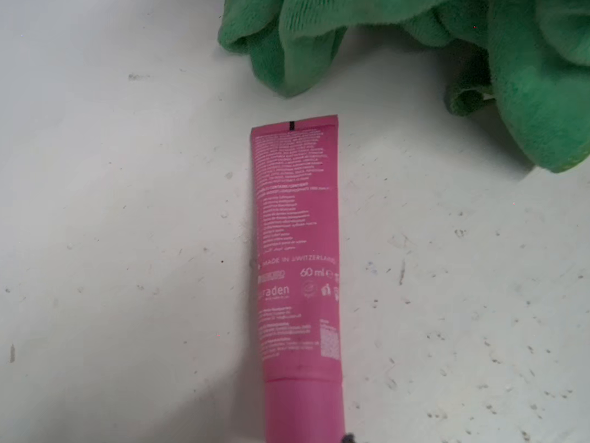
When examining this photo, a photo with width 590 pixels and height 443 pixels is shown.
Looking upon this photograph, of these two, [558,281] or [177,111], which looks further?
[177,111]

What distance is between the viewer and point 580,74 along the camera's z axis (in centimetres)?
16.6

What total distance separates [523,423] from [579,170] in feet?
0.36

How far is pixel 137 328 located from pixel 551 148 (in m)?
0.19

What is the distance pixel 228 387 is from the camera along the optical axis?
15.2 centimetres

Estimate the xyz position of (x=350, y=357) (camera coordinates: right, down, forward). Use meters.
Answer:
(0.022, 0.054, 0.159)

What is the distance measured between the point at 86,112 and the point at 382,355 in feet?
0.67

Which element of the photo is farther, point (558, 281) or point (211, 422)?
point (558, 281)

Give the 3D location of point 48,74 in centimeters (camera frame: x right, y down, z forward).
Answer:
(-16.2, -9.1, 22.4)

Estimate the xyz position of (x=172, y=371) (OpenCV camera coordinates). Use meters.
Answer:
(-0.055, 0.062, 0.154)

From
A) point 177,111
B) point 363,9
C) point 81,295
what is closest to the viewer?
point 363,9

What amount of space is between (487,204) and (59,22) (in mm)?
284

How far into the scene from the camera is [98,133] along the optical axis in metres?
0.20

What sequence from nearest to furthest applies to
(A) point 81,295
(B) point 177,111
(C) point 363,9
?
(C) point 363,9, (A) point 81,295, (B) point 177,111

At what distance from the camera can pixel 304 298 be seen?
0.511 feet

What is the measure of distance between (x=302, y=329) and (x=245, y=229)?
0.06 metres

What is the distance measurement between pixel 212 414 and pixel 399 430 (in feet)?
0.24

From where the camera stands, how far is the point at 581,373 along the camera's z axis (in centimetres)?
16.1

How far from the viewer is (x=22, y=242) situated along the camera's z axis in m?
0.18

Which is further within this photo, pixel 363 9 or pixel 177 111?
pixel 177 111

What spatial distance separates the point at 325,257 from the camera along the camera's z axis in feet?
0.55

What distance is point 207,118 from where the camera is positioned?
208 millimetres

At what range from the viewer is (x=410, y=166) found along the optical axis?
0.20m
